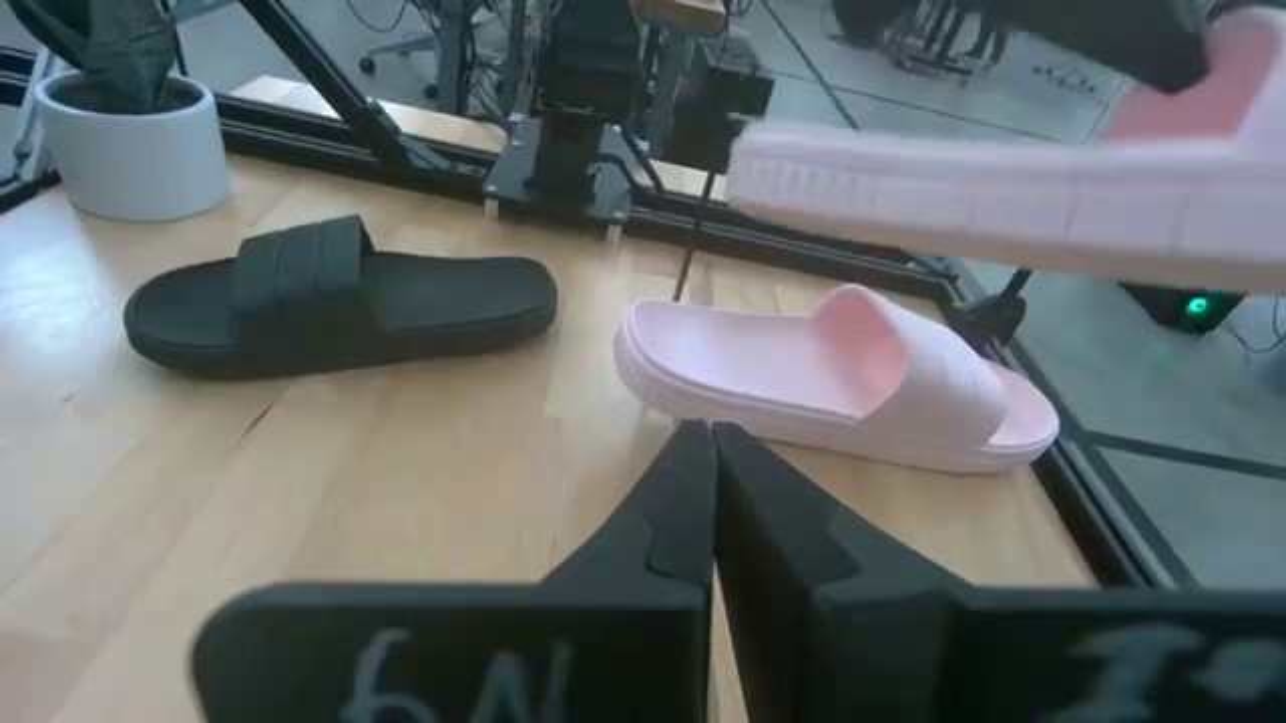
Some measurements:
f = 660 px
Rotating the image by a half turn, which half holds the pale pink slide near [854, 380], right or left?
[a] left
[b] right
a
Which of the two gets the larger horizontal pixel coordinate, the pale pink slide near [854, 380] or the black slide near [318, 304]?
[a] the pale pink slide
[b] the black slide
a
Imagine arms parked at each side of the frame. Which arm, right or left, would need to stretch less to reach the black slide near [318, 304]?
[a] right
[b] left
b
